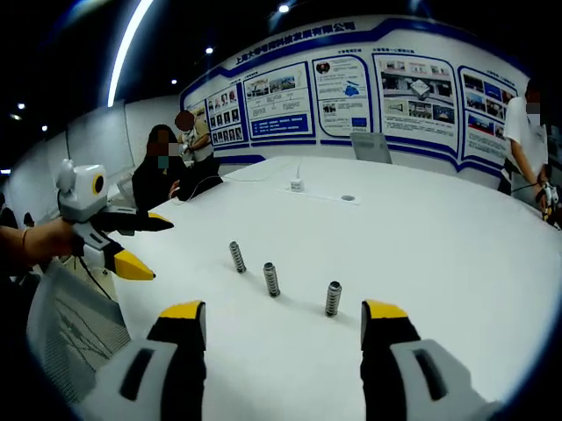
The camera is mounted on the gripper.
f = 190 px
The range from the camera to the table located at 224,215 is 50.8 cm.
The range from the camera to the spot at pixel 140,139 is 311.5 cm.
The range from the camera to the spot at pixel 262,310 is 22.8 cm.
The range from the camera to the spot at pixel 234,169 is 359.0 cm.
The range from the camera to the spot at pixel 302,290 is 25.3 cm.
The range from the camera to the spot at pixel 346,225 is 39.4 cm.
The spot at pixel 140,139 lies at a distance from the table located at 224,215 of about 457.0 cm.
The spot at pixel 306,67 appears at a camera distance of 178.8 cm.
